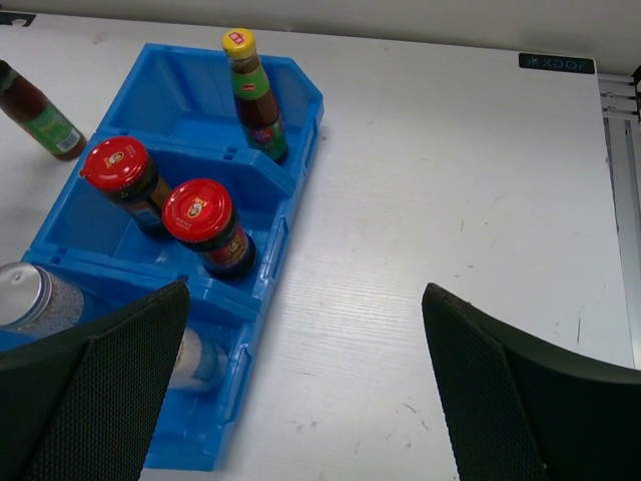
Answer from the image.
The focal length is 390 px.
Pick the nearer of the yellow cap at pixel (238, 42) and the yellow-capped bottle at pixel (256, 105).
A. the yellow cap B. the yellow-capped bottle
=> A
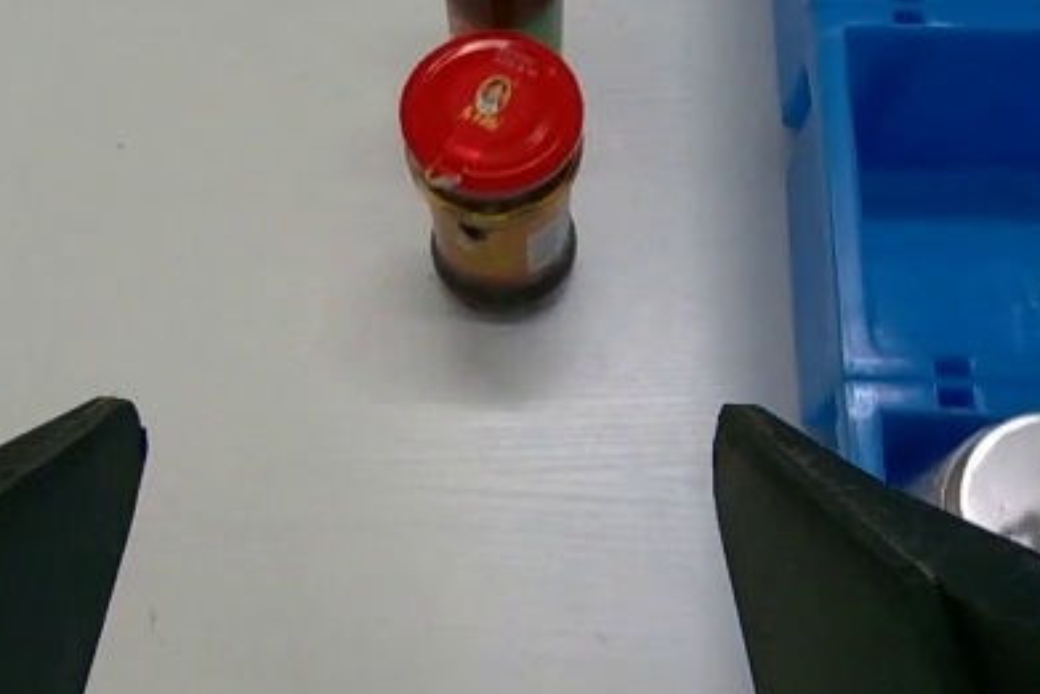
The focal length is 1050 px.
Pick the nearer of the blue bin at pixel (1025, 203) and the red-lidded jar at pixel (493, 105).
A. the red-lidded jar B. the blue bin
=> A
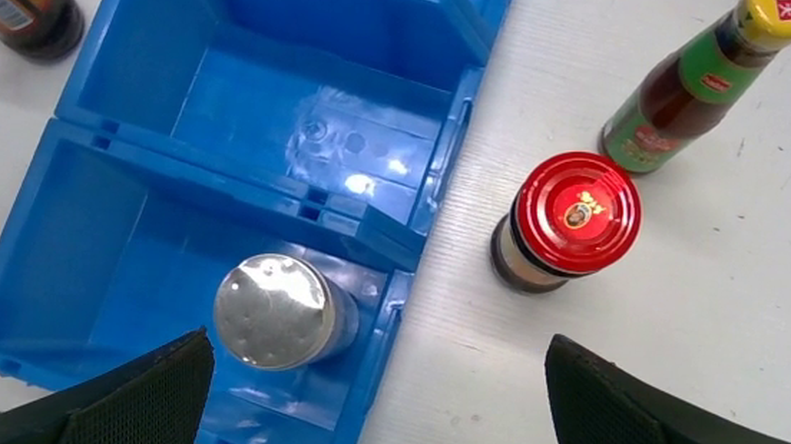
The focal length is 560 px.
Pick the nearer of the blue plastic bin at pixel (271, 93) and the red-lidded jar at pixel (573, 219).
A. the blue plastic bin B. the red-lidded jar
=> B
